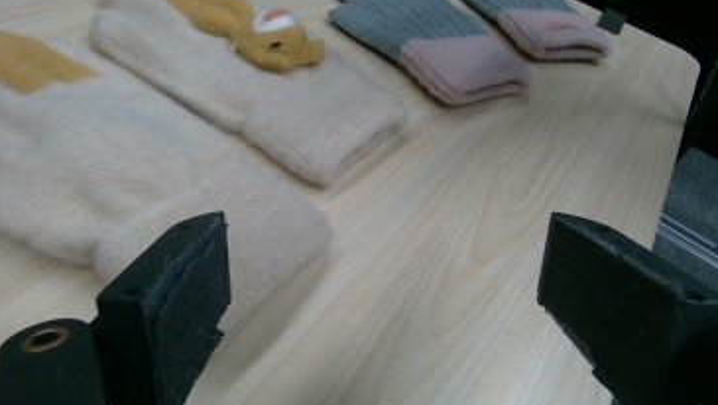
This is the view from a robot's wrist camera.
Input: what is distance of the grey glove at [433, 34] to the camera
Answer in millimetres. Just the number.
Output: 287
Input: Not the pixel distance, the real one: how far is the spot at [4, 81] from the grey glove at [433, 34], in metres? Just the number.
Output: 0.237
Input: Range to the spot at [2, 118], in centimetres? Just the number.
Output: 16.6
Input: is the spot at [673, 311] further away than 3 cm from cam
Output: Yep
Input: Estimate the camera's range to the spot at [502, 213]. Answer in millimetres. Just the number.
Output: 214
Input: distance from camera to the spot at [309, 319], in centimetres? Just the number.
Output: 15.7
